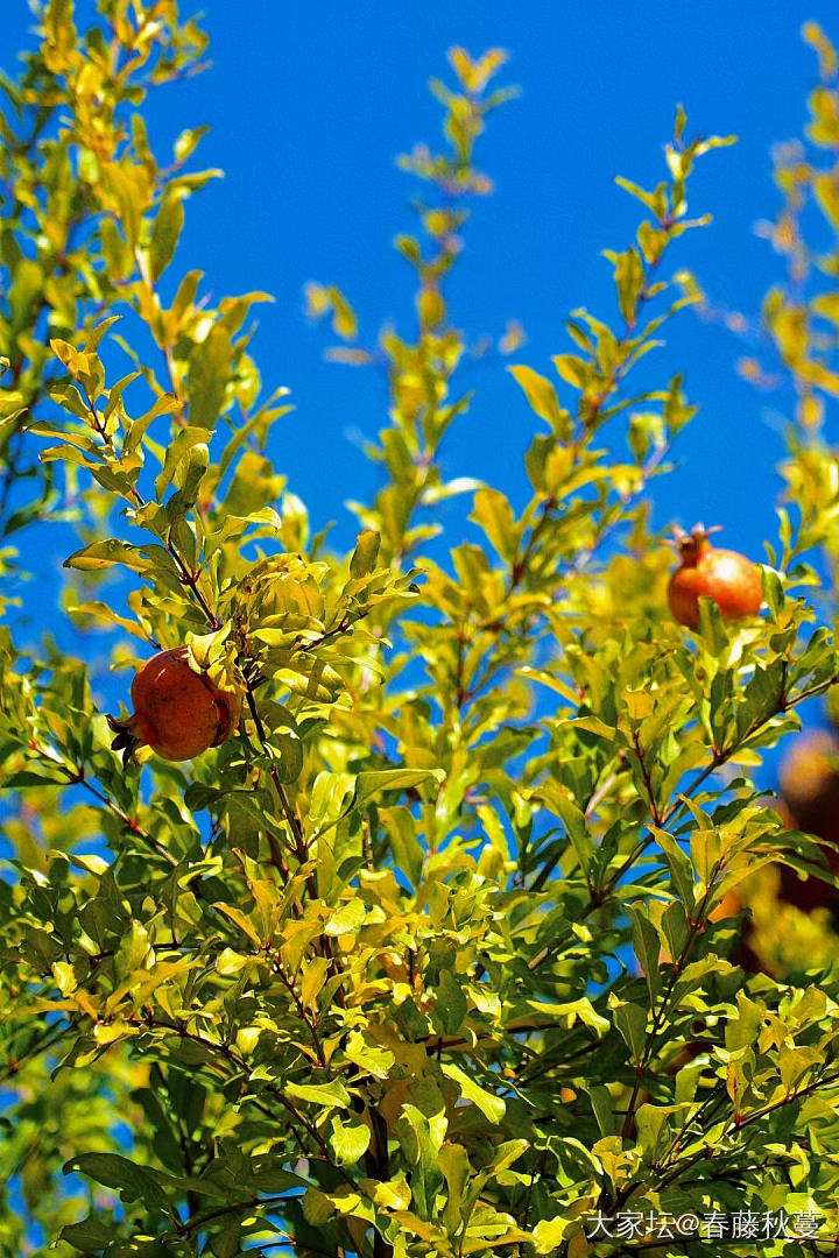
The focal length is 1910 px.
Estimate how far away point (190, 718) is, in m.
1.00
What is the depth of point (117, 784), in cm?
119.1
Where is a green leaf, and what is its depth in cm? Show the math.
Position in the image: (121, 1178)
Edges: (72, 1158), (171, 1207)
Span in pixels = √((171 - 72)² + (1207 - 1158)²) = 110 px
Real span ≈ 6.2 cm
Distance from the camera = focal length × real span / span in pixels = 1910 × 6.2 / 110 = 107.7 cm
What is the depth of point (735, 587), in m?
1.39
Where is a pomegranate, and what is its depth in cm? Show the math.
Position in the image: (175, 709)
Edges: (110, 725), (238, 695)
Span in pixels = √((238 - 110)² + (725 - 695)²) = 131 px
Real span ≈ 6.9 cm
Distance from the camera = focal length × real span / span in pixels = 1910 × 6.9 / 131 = 100.6 cm
